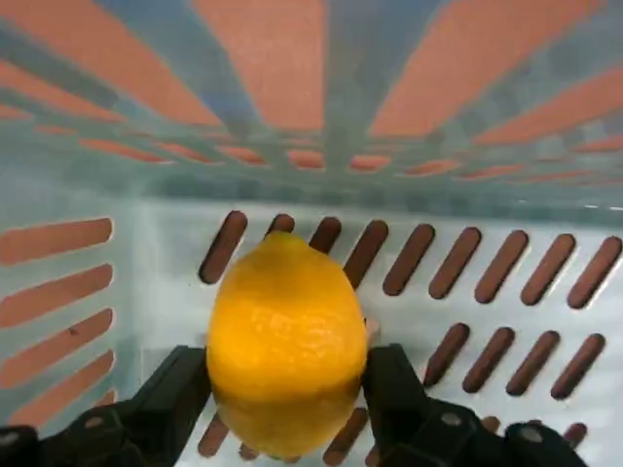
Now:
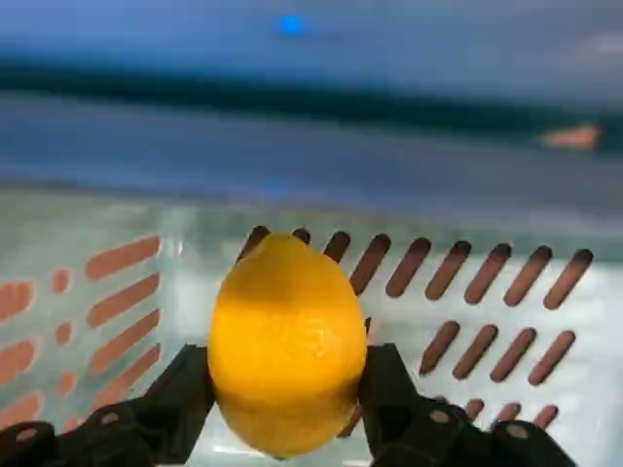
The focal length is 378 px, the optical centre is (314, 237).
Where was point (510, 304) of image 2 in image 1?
[528, 302]
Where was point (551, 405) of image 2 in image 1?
[577, 421]
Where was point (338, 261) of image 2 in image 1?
[327, 252]
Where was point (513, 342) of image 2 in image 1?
[532, 348]
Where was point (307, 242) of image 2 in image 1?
[291, 230]
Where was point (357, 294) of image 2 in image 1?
[354, 289]
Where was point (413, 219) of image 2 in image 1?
[414, 202]
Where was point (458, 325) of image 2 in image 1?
[467, 327]
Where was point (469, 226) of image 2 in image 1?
[480, 210]
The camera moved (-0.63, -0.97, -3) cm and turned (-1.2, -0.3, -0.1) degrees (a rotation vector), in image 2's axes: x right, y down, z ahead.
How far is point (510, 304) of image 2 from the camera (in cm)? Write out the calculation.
Match in image 1: (528, 302)
Lens distortion: small
Corrected for the turn = (528, 302) rotated by (1.2, 0.3, 0.1) degrees = (530, 294)
Shift in x = 530 − 510 = 20 px
Pixels from centre = 530 − 314 = 216 px
Depth = (focal length × move right − pixels from centre × move ahead) / shift = (378 × (-0.63) − 216 × (-3)) / 20 = (-238.14 − (-648)) / 20 = 409.86 / 20 = 20.5 cm
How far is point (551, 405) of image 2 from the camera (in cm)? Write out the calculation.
Match in image 1: (577, 421)
Lens distortion: small
Corrected for the turn = (577, 421) rotated by (1.2, 0.3, 0.1) degrees = (577, 412)
Shift in x = 577 − 551 = 26 px
Pixels from centre = 577 − 314 = 263 px
Depth = (focal length × move right − pixels from centre × move ahead) / shift = (378 × (-0.63) − 263 × (-3)) / 26 = (-238.14 − (-789)) / 26 = 550.86 / 26 = 21.2 cm
